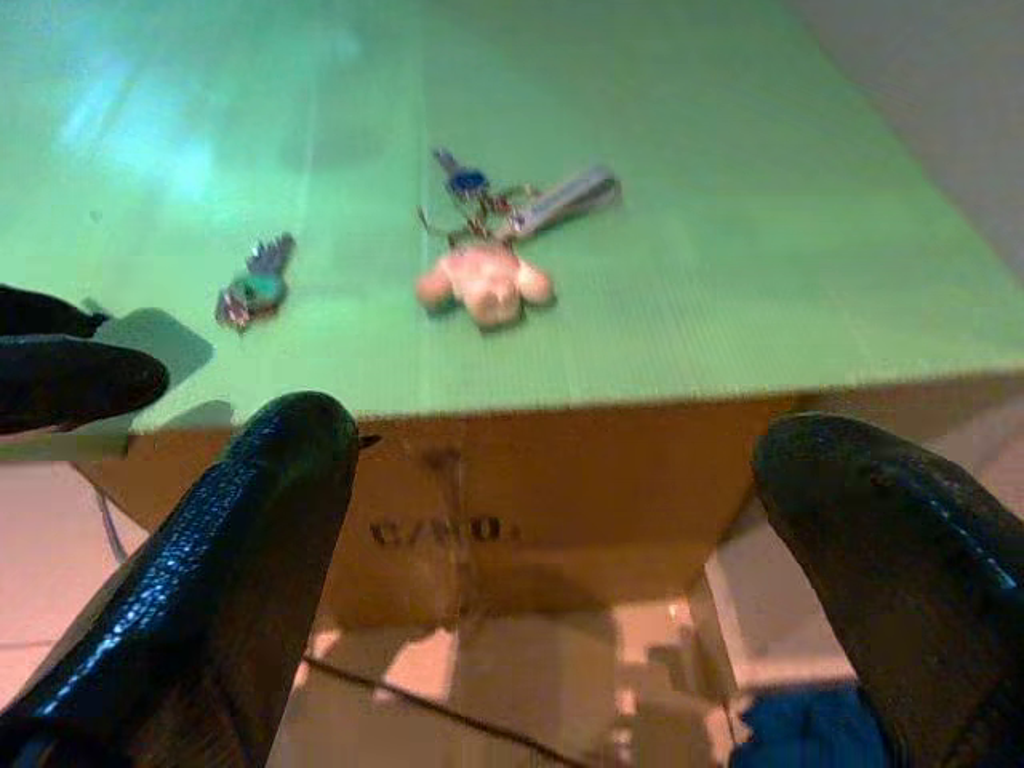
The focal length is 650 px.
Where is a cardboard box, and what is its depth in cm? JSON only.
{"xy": [528, 524], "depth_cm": 54.3}
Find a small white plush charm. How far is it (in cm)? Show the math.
Location: (482, 276)
Edges: (435, 266), (544, 303)
Apparent size = √((544 - 435)² + (303 - 266)²) = 115 px
Physical size ≈ 4.7 cm
Depth = focal length · physical size / apparent size = 650 · 4.7 / 115 = 26.6 cm
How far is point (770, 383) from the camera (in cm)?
25.1
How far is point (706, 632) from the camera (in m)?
0.74
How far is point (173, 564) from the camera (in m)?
0.06
